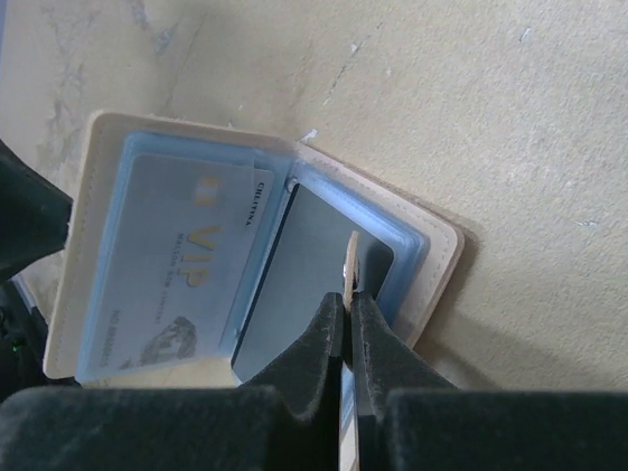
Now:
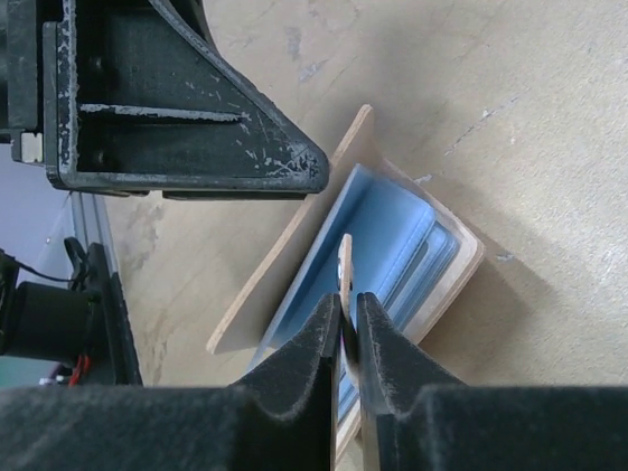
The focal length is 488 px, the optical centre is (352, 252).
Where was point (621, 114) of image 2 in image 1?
[492, 17]
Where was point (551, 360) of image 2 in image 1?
[480, 302]
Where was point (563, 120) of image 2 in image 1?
[434, 37]
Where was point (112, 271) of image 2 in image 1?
[30, 306]
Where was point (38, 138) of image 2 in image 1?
moved
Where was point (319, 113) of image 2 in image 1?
[186, 85]
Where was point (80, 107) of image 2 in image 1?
moved
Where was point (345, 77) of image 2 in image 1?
[201, 39]
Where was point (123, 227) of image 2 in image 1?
hidden
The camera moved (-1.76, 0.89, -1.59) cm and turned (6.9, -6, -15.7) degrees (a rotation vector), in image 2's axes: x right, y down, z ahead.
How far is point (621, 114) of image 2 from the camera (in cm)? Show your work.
In image 1: (492, 17)
Lens distortion: small
Without the rotation = (492, 17) rotated by (-6.9, 6, 15.7) degrees = (592, 129)
Parallax in x = 592 - 621 = -29 px
Pixels from centre = 592 - 352 = 240 px
Depth = (focal length * move right - pixels from centre * move ahead) / parallax = (488 * (-1.76) - 240 * (-1.59)) / (-29) = (-858.88 - (-381.6)) / (-29) = -477.28 / (-29) = 16.5 cm
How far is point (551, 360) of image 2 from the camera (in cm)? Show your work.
In image 1: (480, 302)
Lens distortion: small
Without the rotation = (480, 302) rotated by (-6.9, 6, 15.7) degrees = (512, 407)
Parallax in y = 407 - 360 = 47 px
Pixels from centre = 407 - 252 = 155 px
Depth = (focal length * move down - pixels from centre * move ahead) / parallax = (488 * 0.89 - 155 * (-1.59)) / 47 = (434.32 - (-246.45)) / 47 = 680.77 / 47 = 14.5 cm
